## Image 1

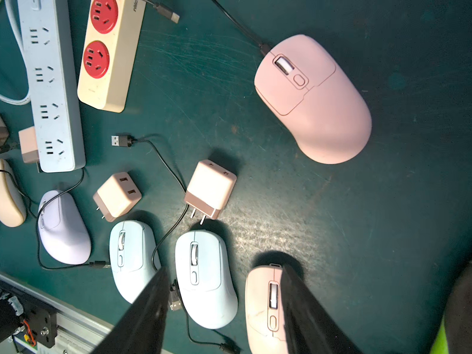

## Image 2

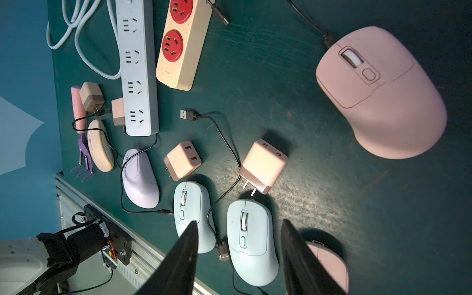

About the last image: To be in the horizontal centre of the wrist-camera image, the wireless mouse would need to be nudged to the right.
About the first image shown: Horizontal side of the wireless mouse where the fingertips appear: left
